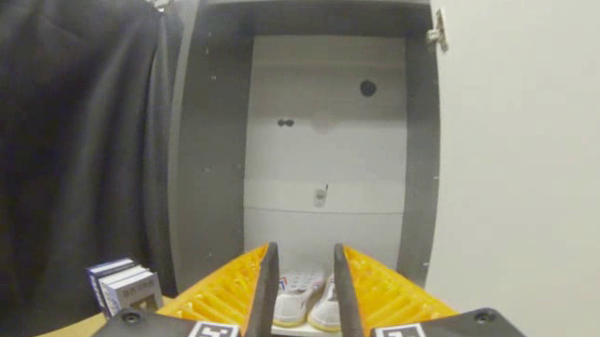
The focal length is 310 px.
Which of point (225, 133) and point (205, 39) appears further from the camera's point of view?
point (225, 133)

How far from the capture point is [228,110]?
0.533 meters

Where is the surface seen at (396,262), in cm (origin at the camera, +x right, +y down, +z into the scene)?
(20.2, 23.9, 61.3)

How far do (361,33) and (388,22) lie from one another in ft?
0.296

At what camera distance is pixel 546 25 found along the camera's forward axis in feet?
0.468

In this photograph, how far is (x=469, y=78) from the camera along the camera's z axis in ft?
0.939

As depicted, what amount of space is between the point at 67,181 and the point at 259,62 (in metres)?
0.621

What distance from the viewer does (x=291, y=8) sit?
0.432 metres

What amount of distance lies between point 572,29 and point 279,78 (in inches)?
23.10

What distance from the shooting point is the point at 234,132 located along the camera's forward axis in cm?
56.9

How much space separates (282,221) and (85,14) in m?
0.788

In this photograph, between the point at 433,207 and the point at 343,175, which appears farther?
the point at 343,175

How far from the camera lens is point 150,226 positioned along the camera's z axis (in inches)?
35.95

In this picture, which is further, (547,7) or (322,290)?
(322,290)

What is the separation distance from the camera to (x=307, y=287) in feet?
1.635

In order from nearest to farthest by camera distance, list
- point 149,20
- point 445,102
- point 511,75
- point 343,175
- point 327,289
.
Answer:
point 511,75 < point 445,102 < point 327,289 < point 343,175 < point 149,20

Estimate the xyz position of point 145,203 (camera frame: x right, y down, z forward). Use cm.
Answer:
(-50.4, 14.7, 91.1)

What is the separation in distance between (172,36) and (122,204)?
2.152 feet

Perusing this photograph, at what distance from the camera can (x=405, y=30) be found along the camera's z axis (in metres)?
0.525

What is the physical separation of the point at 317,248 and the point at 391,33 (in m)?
0.546

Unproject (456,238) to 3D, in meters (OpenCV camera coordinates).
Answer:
(0.180, 0.102, 0.320)

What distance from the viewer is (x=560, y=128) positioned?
0.150 m

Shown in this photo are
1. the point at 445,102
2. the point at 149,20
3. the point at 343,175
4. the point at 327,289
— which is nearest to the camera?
the point at 445,102
